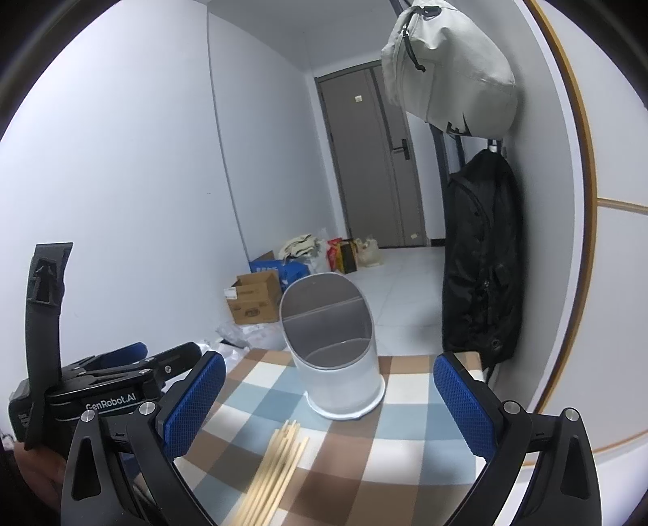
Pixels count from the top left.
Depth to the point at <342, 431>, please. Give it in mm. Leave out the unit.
284
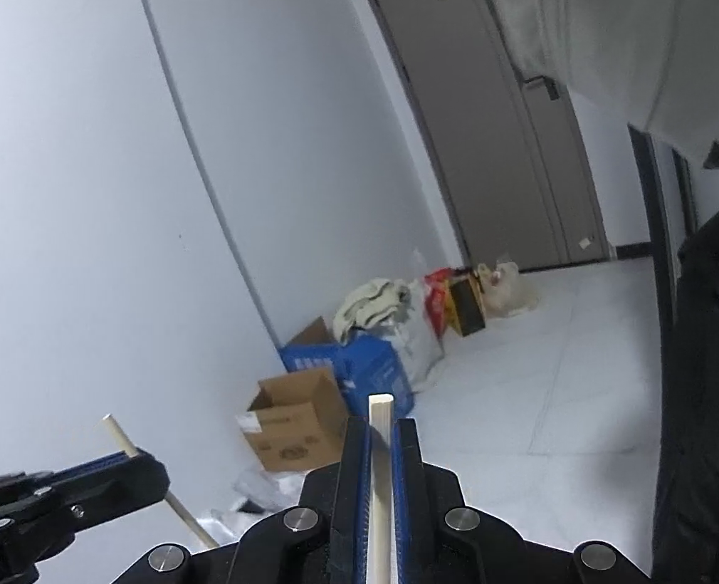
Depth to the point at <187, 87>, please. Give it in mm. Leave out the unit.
1240
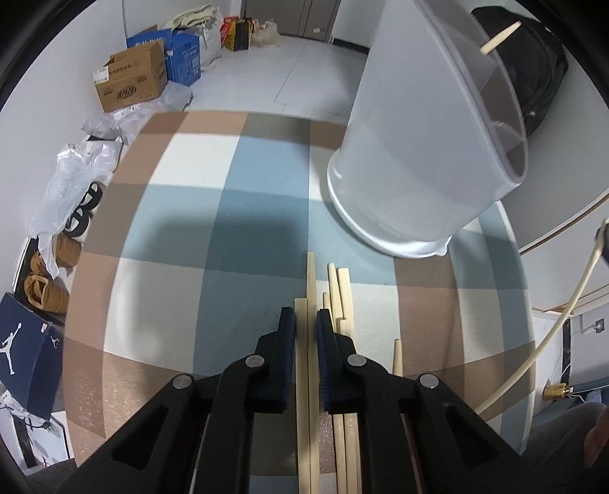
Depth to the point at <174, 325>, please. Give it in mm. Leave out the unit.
116
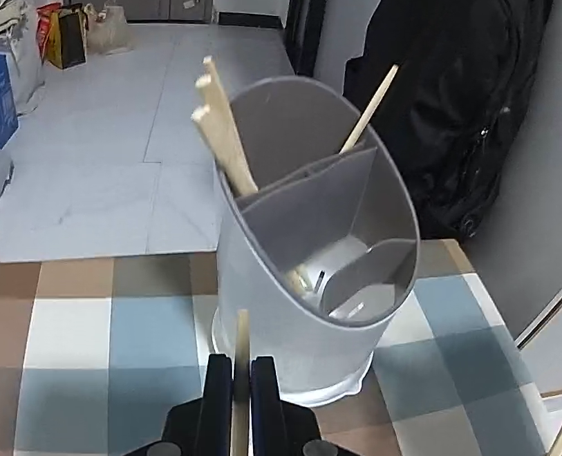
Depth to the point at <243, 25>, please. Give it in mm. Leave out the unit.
2248
